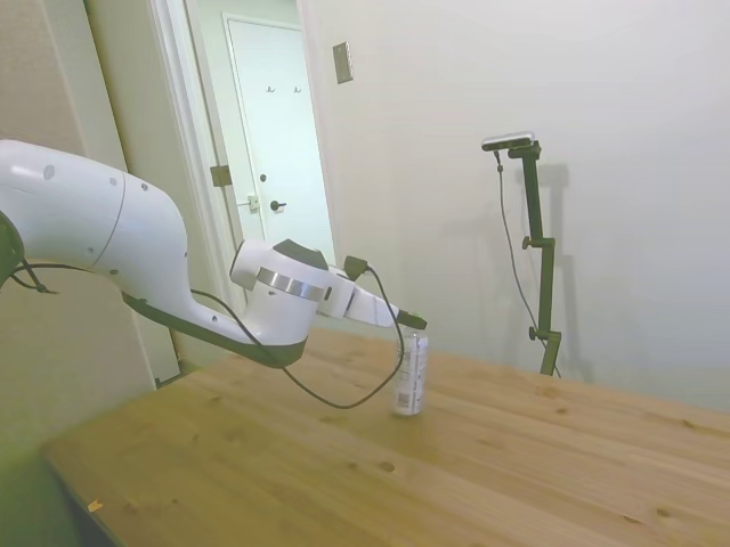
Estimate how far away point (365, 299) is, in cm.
69.2
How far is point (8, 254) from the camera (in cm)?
37.2
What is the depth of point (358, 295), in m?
0.694
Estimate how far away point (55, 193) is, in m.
0.408
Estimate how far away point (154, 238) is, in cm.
47.0
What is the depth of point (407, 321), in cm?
80.0
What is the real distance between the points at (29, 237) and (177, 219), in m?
0.134
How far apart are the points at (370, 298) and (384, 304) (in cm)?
2.6
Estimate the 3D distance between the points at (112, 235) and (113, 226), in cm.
1.0
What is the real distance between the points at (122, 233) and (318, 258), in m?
0.258
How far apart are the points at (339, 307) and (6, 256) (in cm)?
41.4
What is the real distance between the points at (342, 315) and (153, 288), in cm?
28.4
